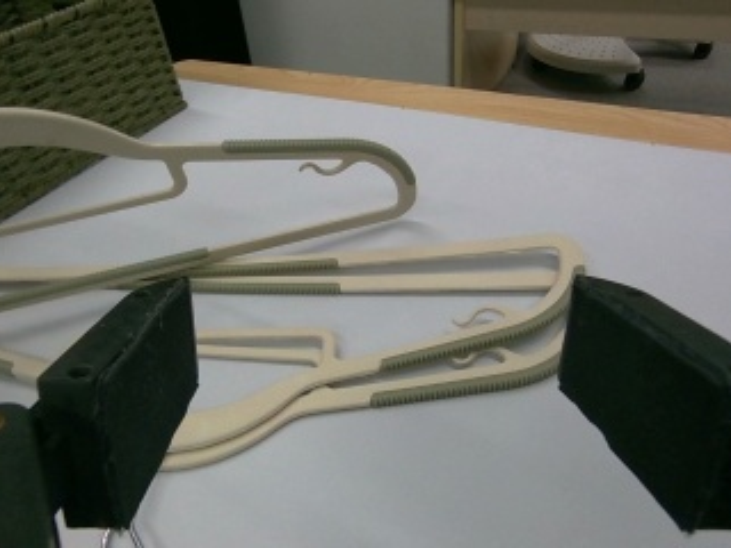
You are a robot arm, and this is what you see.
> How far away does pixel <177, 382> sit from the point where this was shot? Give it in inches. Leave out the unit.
3.5
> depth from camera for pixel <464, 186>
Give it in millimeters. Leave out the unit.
349
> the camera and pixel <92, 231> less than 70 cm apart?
Yes.
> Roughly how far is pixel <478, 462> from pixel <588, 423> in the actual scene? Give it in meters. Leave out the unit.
0.050
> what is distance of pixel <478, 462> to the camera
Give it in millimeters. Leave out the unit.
206
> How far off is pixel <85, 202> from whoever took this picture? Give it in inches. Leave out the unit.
15.2
